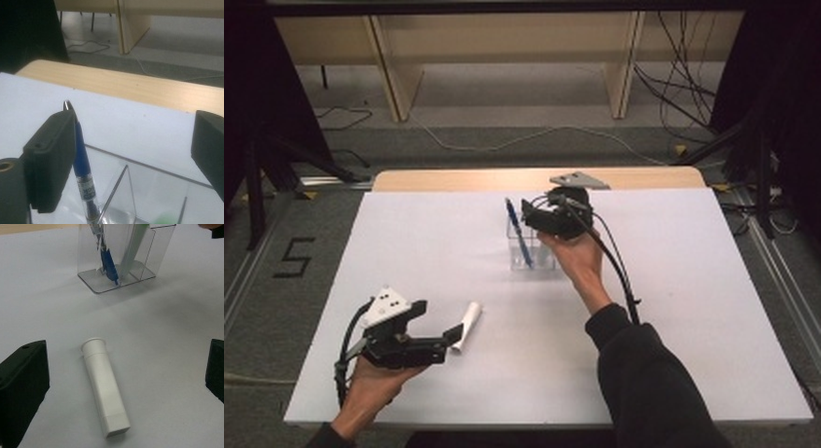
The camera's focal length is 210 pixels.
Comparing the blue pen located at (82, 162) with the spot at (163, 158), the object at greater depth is the spot at (163, 158).
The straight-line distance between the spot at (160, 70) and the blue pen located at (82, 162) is 1.535m.
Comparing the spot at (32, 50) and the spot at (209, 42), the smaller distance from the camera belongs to the spot at (32, 50).
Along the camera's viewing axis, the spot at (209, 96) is 0.357m out.
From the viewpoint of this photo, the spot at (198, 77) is 1.485m away.
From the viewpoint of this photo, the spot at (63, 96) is 0.372m away.
